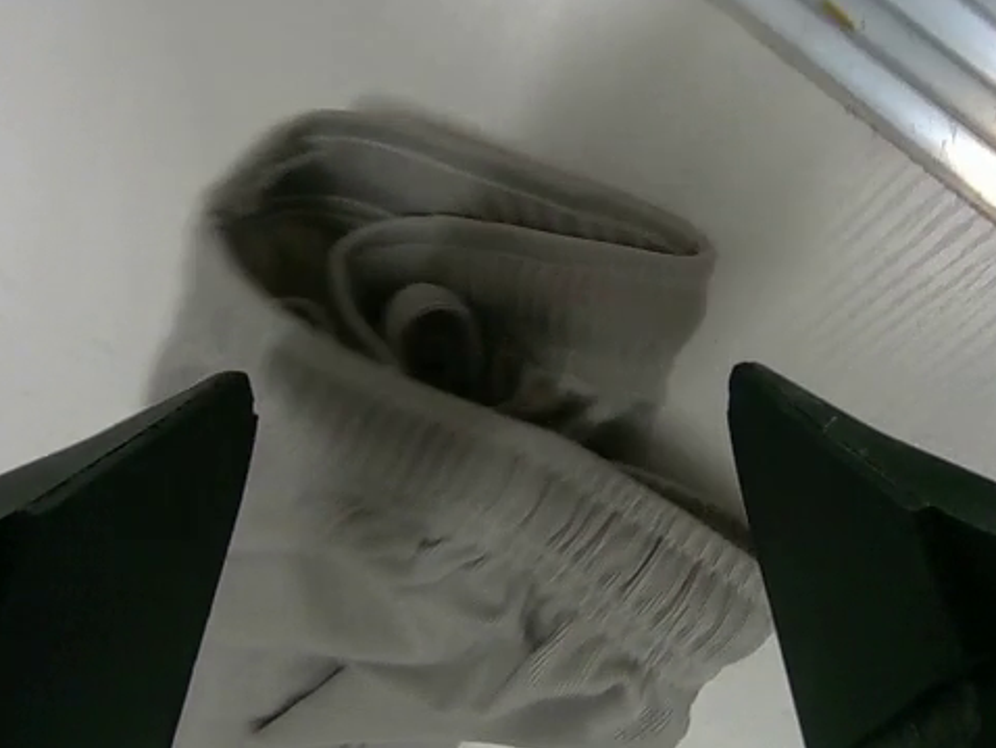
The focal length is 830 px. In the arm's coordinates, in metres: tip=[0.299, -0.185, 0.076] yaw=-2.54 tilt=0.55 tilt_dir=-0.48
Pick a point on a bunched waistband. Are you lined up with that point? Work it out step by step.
Bunched waistband: pixel (471, 294)
Going straight down, the gripper lands at: (543, 300)
Gap right in the picture: about -0.016 m
Gap up in the picture: about -0.001 m
Picture right, in the arm's axes = (cos(yaw), sin(yaw)) = (cos(-2.54), sin(-2.54)) = (-0.824, -0.566)
Picture up, in the arm's axes = (-sin(yaw), cos(yaw)) = (0.566, -0.824)
Move = gap right * picture right + gap up * picture up = -0.016 * (-0.824, -0.566) + (-0.001) * (0.566, -0.824) = (0.013, 0.010) m
Goal = tip + move = (0.299, -0.185) + (0.013, 0.010) = (0.312, -0.175) m
Distance to move = sqrt(0.013^2 + 0.010^2) = 0.016 m
Lined up (within 0.02 m)? 0.016 < 0.02, so yes
